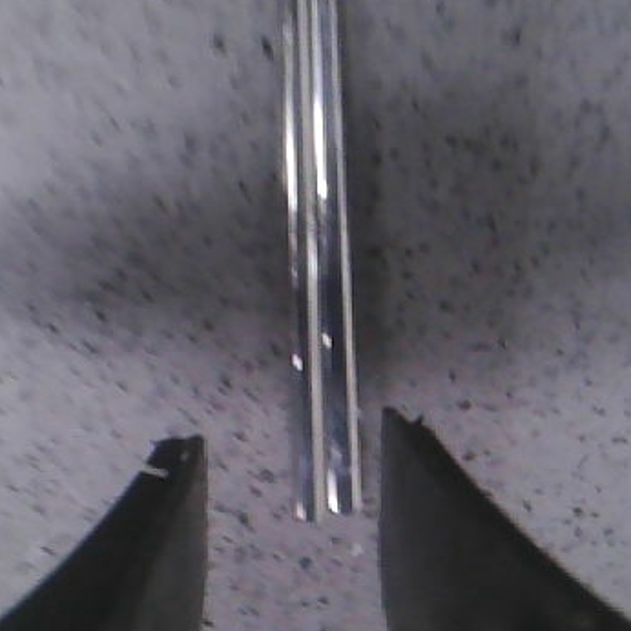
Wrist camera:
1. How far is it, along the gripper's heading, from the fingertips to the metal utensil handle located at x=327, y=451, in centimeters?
about 6.6cm
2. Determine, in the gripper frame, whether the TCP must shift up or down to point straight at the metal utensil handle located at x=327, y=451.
down
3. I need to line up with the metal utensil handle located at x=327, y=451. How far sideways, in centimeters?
0.6cm to the right
